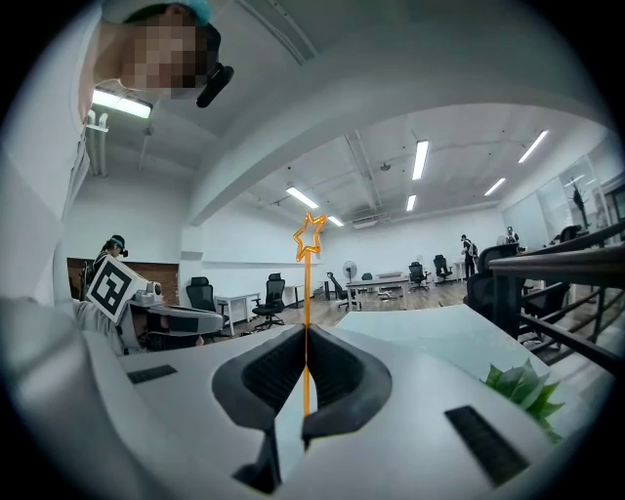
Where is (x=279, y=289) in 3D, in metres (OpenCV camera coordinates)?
(-0.631, 0.796, 2.997)

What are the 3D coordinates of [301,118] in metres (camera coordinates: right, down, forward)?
(-0.074, -1.143, 1.009)

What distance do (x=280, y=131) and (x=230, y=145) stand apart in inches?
40.25

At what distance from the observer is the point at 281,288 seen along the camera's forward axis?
2985 mm

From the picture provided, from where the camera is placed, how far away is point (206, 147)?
6.335 feet

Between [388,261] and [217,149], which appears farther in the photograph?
[388,261]

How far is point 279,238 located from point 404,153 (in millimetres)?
4187

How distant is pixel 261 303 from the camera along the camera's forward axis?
3.700m

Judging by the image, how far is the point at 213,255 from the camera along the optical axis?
2.774 m

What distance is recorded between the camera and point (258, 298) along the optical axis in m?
3.272

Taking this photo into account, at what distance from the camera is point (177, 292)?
2.062 m

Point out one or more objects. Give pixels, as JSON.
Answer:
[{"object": "stick", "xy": [307, 292]}]

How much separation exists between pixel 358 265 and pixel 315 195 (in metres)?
3.407

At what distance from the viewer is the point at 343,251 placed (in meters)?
6.347

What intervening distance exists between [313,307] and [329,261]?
2.715 meters

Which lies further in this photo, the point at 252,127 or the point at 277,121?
the point at 252,127

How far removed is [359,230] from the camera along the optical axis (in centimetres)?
610.9

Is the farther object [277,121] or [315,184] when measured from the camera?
[315,184]
